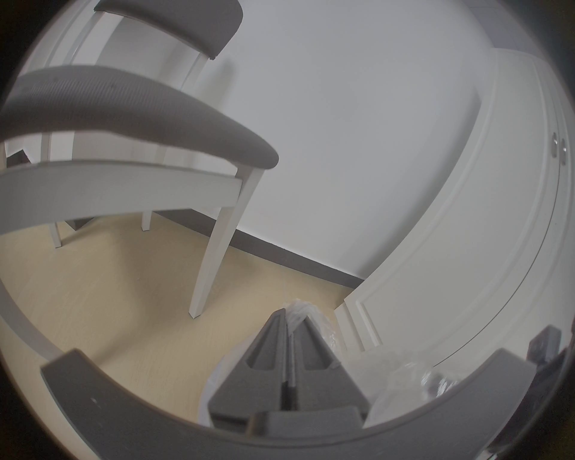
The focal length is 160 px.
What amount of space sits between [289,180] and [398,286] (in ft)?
1.787

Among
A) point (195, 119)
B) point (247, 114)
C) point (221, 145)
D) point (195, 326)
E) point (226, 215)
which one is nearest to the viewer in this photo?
point (195, 119)

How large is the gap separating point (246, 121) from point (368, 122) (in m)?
0.446

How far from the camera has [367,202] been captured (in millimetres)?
641

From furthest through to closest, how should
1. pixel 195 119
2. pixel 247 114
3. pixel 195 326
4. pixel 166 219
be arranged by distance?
pixel 166 219 > pixel 247 114 > pixel 195 326 > pixel 195 119

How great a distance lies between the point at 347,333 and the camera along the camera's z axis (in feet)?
1.784

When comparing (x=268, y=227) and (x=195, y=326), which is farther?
(x=268, y=227)

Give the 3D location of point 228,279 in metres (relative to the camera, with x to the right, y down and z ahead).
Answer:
(-0.209, 0.174, 0.518)

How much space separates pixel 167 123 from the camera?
0.066m

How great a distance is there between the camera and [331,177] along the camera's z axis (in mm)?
570

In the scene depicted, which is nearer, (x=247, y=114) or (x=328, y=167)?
(x=247, y=114)

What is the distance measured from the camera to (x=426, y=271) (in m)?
0.371

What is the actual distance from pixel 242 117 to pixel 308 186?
0.338 meters

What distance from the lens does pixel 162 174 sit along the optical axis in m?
0.100

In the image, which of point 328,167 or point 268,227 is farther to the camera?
point 268,227

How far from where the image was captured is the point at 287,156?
0.513 meters

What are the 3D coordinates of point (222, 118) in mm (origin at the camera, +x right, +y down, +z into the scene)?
(-53, -92, 104)

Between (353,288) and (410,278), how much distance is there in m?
0.571

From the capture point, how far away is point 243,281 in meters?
0.549

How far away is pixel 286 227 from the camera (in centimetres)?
65.6

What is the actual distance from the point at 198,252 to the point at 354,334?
0.686 metres

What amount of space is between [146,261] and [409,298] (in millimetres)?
836

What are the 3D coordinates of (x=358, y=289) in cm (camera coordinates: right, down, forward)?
(29.9, 24.6, 58.9)
